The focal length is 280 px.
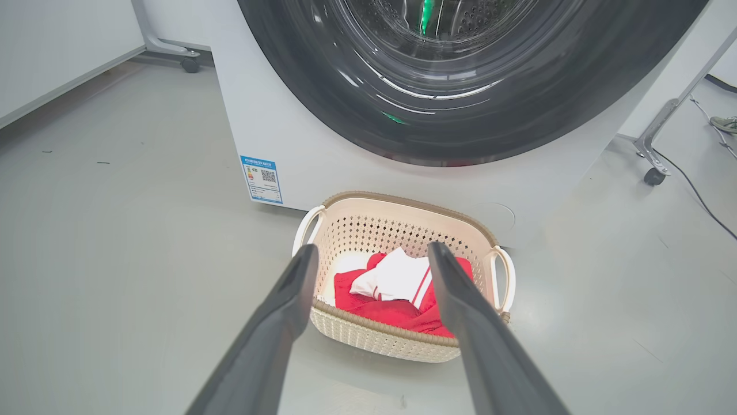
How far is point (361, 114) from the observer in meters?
0.38

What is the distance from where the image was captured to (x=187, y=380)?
0.35 meters

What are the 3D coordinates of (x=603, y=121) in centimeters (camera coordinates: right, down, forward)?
(31.4, -13.3, 37.3)

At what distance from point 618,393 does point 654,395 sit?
9.2 cm

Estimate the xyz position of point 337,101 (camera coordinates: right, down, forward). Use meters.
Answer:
(-0.045, -0.158, 0.378)

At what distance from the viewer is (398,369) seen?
42.6 centimetres

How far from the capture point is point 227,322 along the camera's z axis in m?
0.41

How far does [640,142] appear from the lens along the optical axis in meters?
1.00

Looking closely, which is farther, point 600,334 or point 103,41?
point 103,41

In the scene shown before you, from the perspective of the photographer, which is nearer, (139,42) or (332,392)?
(332,392)

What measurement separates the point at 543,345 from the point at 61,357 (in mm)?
732

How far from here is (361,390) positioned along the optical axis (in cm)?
39.7

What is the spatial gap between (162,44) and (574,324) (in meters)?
1.44

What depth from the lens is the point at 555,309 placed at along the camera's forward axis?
57.5 cm

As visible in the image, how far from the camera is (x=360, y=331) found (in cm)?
34.6

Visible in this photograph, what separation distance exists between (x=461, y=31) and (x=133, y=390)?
604 millimetres

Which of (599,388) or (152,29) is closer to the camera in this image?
(599,388)

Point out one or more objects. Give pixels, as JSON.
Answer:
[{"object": "washing machine", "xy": [322, 150]}]
